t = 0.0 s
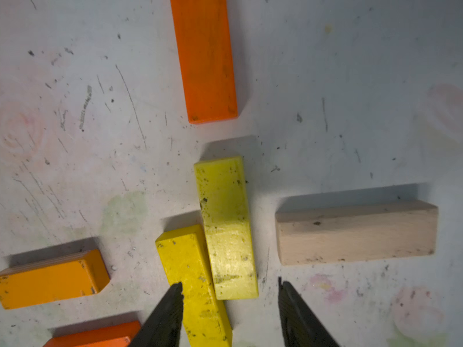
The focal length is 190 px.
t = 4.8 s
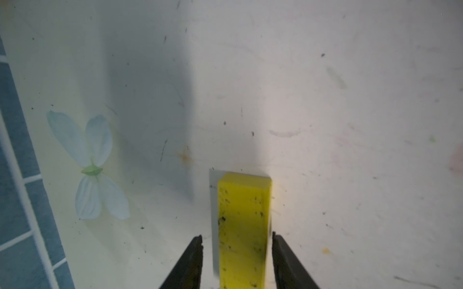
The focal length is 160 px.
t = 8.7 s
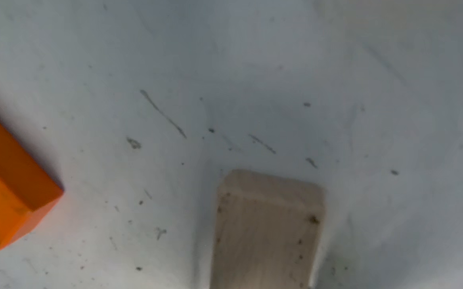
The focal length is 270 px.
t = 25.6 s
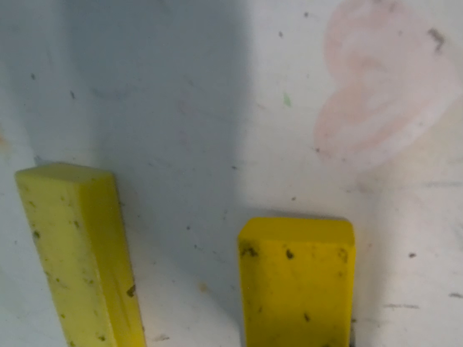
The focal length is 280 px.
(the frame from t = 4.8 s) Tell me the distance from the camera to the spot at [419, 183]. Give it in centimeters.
It's about 7.2 centimetres away.
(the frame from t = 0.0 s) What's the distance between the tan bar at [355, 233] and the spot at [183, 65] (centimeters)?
Somewhere around 13.4 centimetres.
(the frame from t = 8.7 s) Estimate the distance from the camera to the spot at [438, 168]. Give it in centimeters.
I'd estimate 6.8 centimetres.
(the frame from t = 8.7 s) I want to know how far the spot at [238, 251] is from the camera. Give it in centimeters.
Roughly 7.6 centimetres.
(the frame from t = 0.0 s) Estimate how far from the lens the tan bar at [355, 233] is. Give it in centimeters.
Maybe 11.8 centimetres.
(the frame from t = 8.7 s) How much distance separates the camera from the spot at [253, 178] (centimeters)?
Depth: 7.9 centimetres.
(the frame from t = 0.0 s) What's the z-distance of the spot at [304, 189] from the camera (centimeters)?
12.9 centimetres or so.
